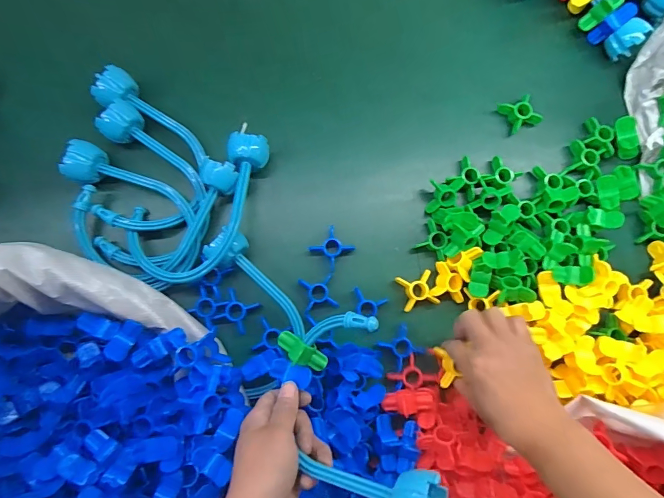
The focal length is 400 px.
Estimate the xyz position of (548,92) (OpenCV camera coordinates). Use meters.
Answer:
(0.285, -0.207, 0.531)

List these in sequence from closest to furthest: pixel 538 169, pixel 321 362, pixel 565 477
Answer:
pixel 565 477 < pixel 321 362 < pixel 538 169

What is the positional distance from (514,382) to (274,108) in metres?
0.408

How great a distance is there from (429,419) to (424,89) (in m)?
0.406

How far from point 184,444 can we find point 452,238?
1.194ft

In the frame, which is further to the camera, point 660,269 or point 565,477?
point 660,269

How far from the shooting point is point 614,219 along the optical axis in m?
0.474

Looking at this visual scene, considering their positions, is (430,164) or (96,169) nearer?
(96,169)

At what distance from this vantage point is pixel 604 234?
0.513 meters

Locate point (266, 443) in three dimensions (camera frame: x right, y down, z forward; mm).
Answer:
(-54, 159, 330)

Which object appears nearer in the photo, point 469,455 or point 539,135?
point 469,455

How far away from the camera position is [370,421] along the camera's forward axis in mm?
446

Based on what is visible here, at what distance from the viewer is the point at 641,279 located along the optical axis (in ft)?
1.654

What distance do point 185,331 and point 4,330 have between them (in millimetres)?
190

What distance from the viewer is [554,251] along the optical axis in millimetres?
467

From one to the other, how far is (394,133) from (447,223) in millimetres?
142

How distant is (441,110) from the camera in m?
0.529

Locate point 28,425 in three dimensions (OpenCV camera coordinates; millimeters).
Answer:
(-301, 175, 400)

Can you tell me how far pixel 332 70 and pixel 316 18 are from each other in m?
0.067

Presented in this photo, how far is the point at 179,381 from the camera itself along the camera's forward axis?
43.1 centimetres

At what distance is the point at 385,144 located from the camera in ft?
1.709

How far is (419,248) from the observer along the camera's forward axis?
1.645 feet

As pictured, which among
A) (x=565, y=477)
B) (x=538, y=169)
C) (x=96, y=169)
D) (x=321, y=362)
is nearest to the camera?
(x=565, y=477)
